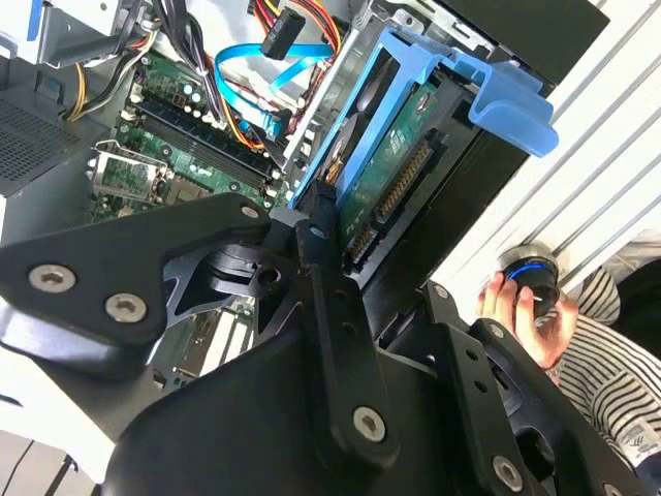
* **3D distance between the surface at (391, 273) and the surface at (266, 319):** 0.039 meters
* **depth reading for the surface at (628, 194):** 0.430 meters
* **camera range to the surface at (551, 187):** 0.431 meters
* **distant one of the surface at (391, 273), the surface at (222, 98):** The surface at (222, 98)
